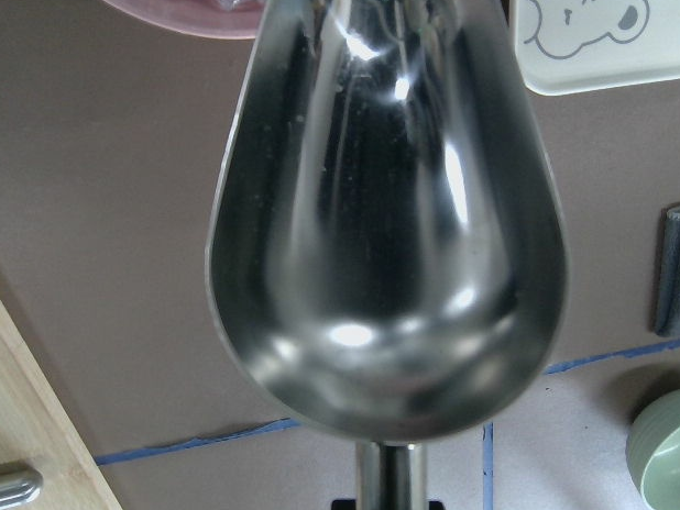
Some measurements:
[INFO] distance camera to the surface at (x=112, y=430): 16.1 in
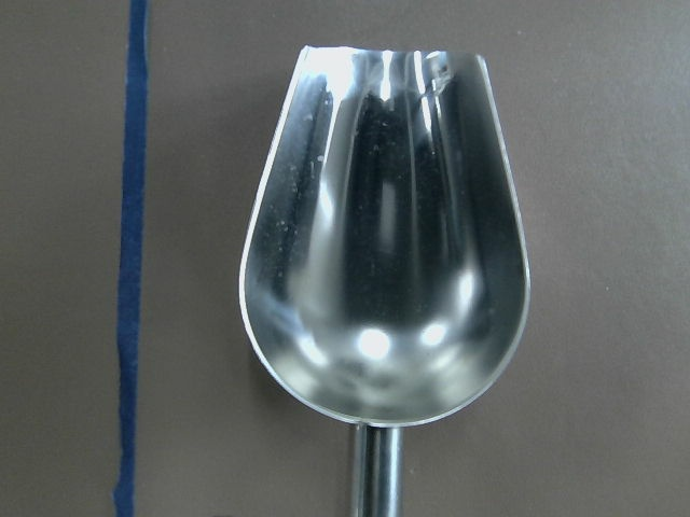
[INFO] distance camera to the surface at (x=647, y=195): 8.3 in
